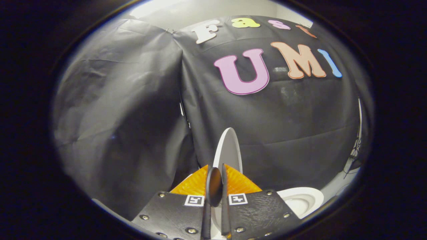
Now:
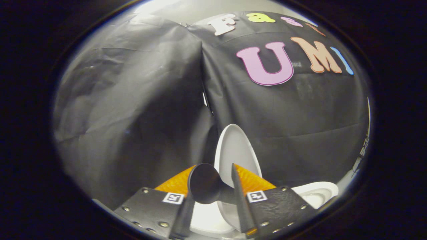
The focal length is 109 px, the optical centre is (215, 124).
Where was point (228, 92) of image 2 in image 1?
[203, 102]
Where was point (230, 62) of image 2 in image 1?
[208, 71]
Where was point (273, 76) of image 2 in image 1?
[248, 85]
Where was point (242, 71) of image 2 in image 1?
[218, 80]
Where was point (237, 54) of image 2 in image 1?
[215, 63]
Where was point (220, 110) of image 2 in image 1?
[194, 120]
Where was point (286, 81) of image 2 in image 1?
[261, 90]
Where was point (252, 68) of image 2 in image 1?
[227, 78]
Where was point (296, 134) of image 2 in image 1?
[270, 142]
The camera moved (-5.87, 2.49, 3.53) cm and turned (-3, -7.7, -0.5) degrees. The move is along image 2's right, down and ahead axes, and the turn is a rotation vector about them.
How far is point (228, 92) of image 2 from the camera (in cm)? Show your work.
Match in image 1: (203, 102)
Lens distortion: too large to triangulate
Depth by eye ≈ 63.4 cm
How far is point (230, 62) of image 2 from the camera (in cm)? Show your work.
Match in image 1: (208, 71)
Lens distortion: too large to triangulate
Depth by eye ≈ 60.7 cm
